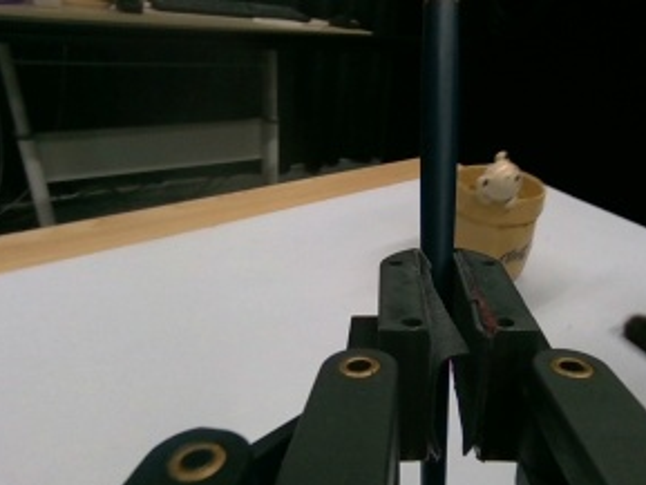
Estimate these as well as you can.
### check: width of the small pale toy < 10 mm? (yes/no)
No

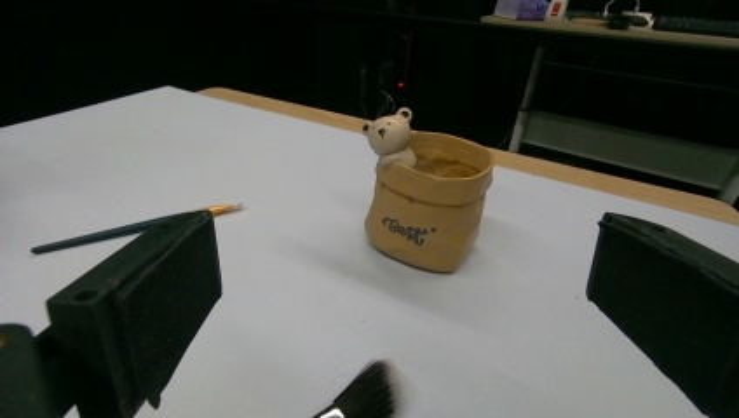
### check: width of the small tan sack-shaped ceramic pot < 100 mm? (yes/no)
Yes

